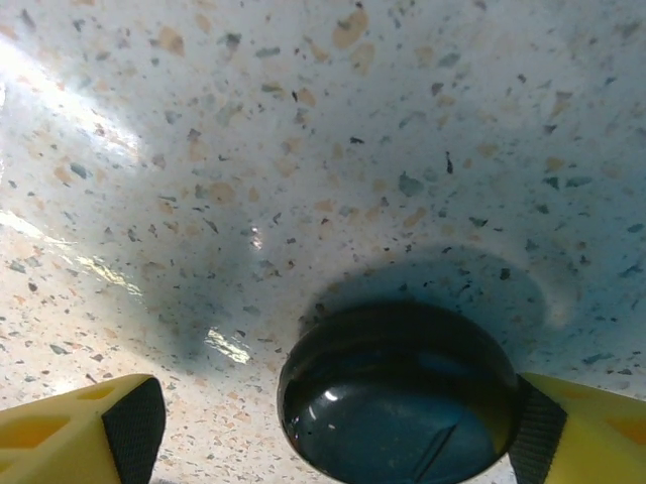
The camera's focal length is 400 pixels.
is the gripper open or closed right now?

open, fingers spread apart

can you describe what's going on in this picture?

a glossy, dark rounded object sits on a pale speckled surface near the bottom of the view. two yellow gripper fingers with black pads come in on either side of it, and there are bright reflections and soft shadows on the surface.

How far is point (x=424, y=158) from me, looking through this camera? Tell me briefly.

About 6.4 centimeters.

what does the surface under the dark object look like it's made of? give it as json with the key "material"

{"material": "speckled stone or terrazzo"}

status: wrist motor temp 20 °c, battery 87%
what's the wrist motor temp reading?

20 °c

